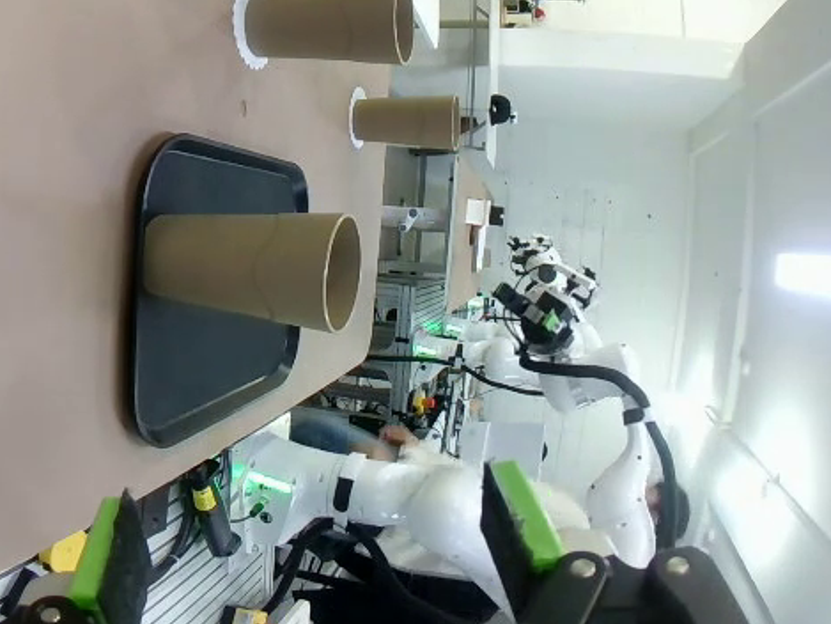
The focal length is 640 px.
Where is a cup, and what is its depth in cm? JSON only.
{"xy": [287, 268], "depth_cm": 42.8}
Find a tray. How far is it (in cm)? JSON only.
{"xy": [197, 360], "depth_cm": 58.6}
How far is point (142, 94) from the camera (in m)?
0.473
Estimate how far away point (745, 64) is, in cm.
343.2
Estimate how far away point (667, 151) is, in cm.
402.4
